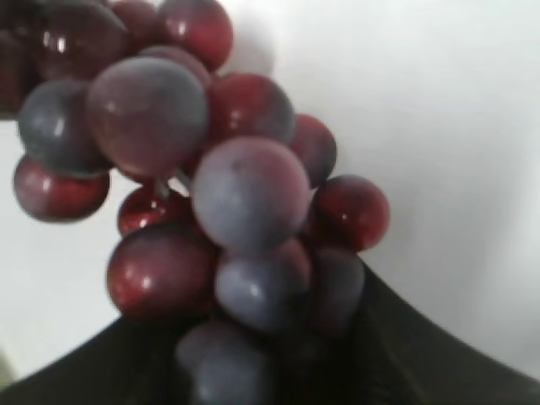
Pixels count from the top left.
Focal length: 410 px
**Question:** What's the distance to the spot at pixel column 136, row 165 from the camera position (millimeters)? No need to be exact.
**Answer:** 69

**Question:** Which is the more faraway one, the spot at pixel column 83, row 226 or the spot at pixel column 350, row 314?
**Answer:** spot at pixel column 83, row 226

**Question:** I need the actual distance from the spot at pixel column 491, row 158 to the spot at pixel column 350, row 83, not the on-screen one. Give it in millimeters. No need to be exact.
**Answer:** 52

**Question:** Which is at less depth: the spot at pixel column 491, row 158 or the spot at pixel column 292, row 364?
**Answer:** spot at pixel column 292, row 364

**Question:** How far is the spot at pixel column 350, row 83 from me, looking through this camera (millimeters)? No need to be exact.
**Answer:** 130

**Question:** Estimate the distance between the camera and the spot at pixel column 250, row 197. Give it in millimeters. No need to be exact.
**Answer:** 63

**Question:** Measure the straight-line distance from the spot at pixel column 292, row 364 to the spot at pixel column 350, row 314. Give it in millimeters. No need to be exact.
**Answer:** 15

